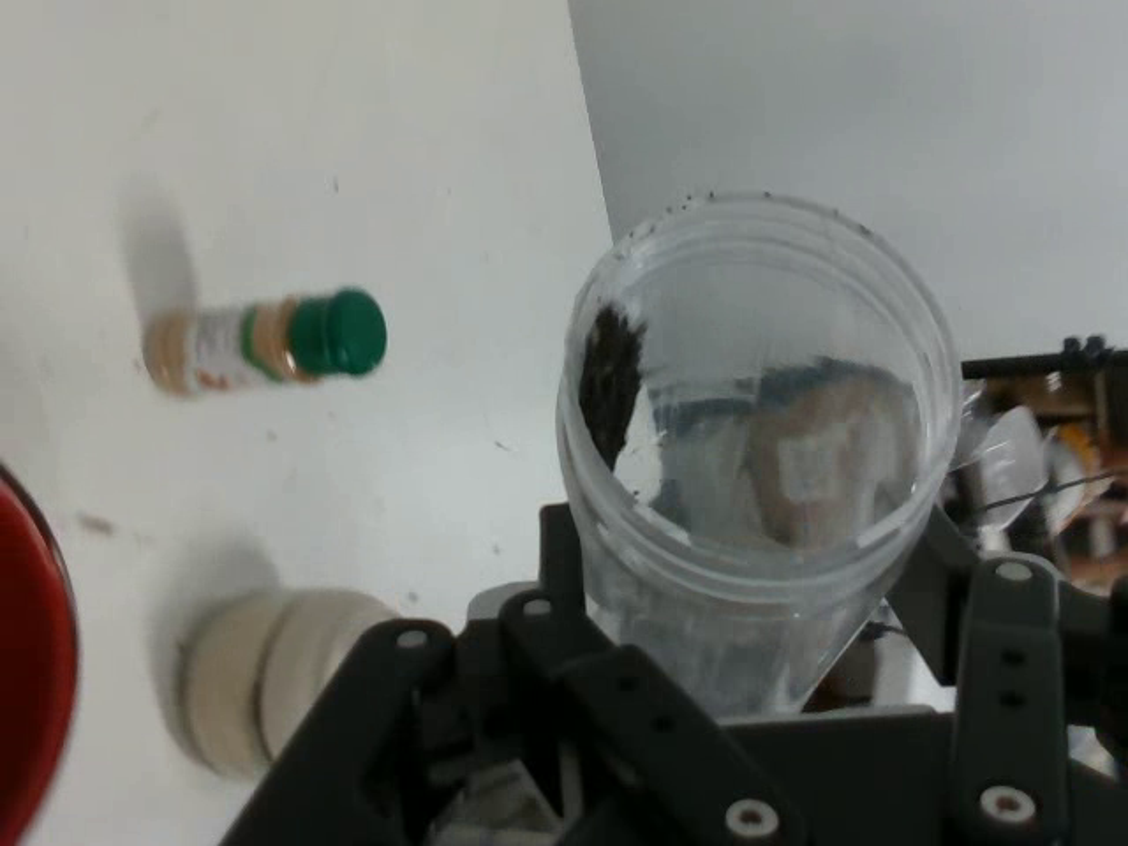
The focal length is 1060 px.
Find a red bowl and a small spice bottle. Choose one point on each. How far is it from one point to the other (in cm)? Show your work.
Red bowl: pixel (37, 608), depth ≈ 34.3 cm
Small spice bottle: pixel (307, 339), depth ≈ 41.8 cm
Difference in the image plane ≈ 11.4 cm
Depth difference = 41.8 - 34.3 = 7.5 cm
Straight-line distance = √(difference in the image plane² + depth difference²) = √(11.4² + 7.5²) = 13.6 cm
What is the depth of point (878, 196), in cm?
111.5
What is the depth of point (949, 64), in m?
1.030
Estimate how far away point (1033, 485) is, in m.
1.723
